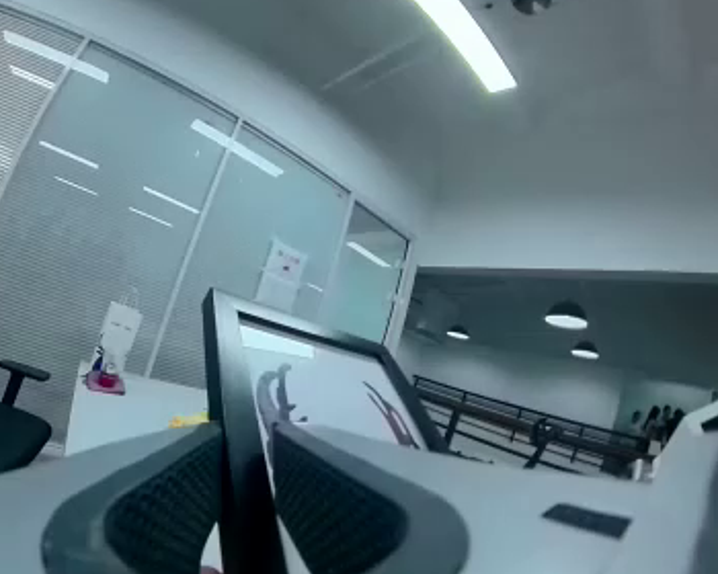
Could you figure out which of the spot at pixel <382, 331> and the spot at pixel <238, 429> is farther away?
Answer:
the spot at pixel <382, 331>
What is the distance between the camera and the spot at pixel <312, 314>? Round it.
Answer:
2.3 m
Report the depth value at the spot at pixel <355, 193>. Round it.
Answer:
2.6 m
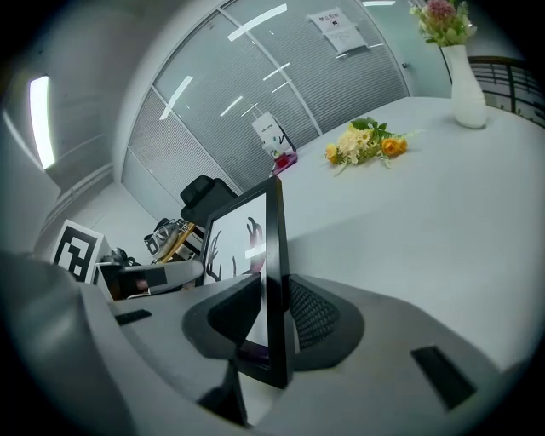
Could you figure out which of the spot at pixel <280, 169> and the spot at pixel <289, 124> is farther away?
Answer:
the spot at pixel <289, 124>
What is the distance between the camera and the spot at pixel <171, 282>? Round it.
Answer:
0.1 m
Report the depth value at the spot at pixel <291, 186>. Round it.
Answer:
0.4 m
